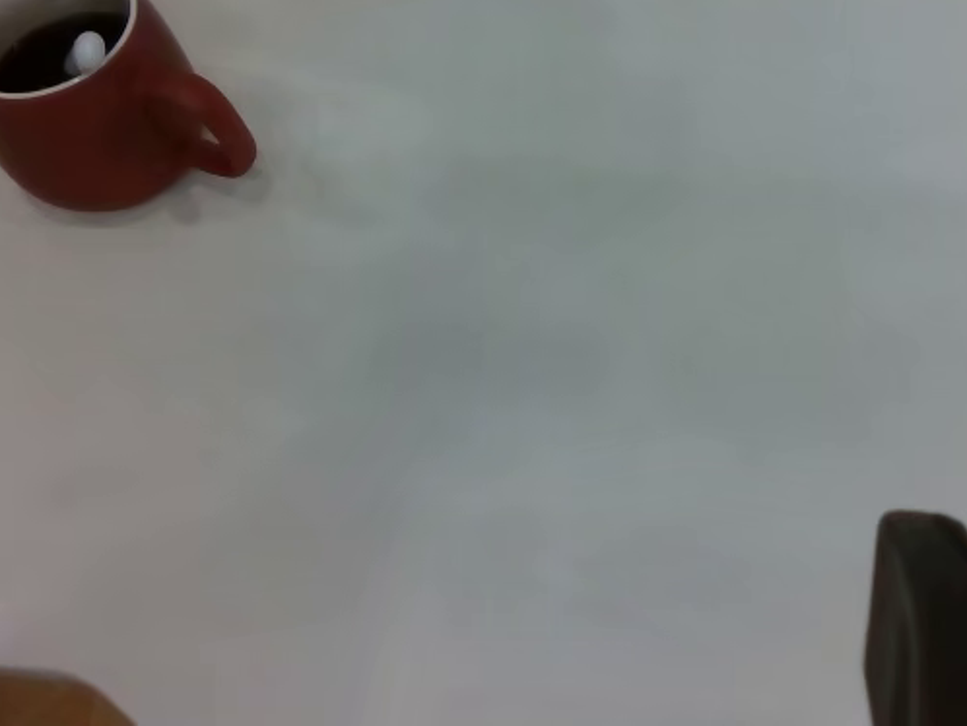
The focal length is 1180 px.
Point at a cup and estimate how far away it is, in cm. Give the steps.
Position in the image: (78, 136)
Endpoints: (0, 166), (171, 31)
Size in the image = sqrt((171 - 0)**2 + (166 - 31)**2) = 218 px
Physical size ~ 9.8 cm
Depth = focal length * physical size / size in the image = 1180 * 9.8 / 218 = 53.0 cm
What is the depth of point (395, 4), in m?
0.615
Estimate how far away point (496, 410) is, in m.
0.507
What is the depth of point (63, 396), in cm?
51.0
